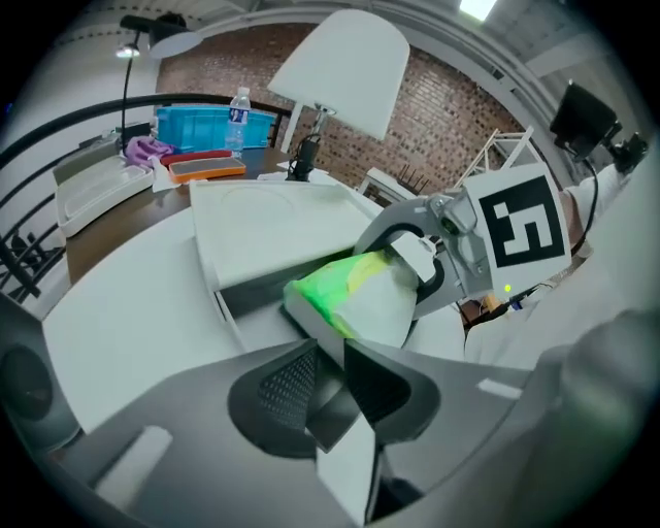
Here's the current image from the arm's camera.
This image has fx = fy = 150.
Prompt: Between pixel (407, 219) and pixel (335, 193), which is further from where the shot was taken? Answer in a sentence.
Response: As for pixel (335, 193) and pixel (407, 219), the farther away is pixel (335, 193).

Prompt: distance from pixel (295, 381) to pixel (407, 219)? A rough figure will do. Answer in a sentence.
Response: The 3D distance between pixel (295, 381) and pixel (407, 219) comes to 17 centimetres.

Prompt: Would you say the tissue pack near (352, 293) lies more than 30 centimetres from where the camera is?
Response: no

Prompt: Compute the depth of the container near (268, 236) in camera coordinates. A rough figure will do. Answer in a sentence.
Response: The z-distance from the camera to the container near (268, 236) is 14 centimetres.

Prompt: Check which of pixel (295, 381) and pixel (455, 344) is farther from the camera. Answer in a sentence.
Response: Given pixel (295, 381) and pixel (455, 344), the farther one from the lens is pixel (455, 344).

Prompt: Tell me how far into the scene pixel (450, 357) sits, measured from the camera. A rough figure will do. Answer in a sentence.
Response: Relative to the camera, pixel (450, 357) sits at a depth of 23 centimetres.

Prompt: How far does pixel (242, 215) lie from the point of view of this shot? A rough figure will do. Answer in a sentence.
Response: Pixel (242, 215) has a depth from the camera of 14 centimetres.

